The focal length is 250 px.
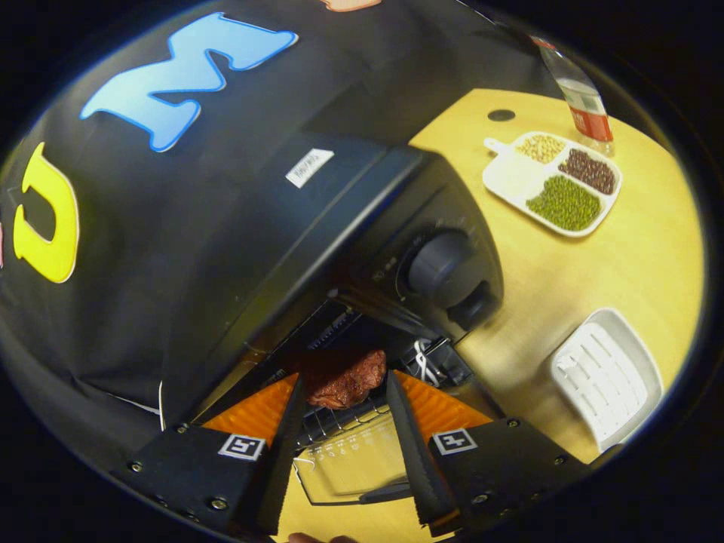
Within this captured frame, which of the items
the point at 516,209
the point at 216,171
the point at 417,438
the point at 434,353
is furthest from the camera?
the point at 216,171

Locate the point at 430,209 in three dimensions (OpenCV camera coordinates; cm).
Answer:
(2.7, -2.7, 8.8)

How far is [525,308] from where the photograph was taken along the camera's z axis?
18.8 cm

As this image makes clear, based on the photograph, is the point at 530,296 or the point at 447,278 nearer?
the point at 447,278

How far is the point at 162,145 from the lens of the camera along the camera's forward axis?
0.707 ft

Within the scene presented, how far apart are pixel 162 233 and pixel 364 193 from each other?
381mm

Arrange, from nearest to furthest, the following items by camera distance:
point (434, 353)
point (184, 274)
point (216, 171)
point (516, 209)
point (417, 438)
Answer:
point (417, 438)
point (434, 353)
point (516, 209)
point (216, 171)
point (184, 274)

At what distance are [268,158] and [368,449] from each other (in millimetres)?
481

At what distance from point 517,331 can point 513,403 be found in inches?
3.08

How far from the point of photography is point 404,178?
0.078 m

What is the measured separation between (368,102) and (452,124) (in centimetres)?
15.1

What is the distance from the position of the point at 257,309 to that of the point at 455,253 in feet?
0.288

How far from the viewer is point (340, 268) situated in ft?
0.277

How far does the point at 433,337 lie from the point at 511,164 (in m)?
0.253

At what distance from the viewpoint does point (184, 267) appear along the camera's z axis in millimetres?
335

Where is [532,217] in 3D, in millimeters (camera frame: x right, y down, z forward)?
(188, -67, 208)

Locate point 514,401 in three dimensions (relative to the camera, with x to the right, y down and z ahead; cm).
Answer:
(14.6, 13.2, 15.7)

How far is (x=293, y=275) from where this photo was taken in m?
0.088

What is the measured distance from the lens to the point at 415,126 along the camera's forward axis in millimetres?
349

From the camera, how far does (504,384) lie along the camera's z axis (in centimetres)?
17.2

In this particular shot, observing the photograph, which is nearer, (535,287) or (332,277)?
(332,277)

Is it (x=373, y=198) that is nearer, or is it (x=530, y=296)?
(x=373, y=198)

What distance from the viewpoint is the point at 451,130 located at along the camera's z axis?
1.069 ft
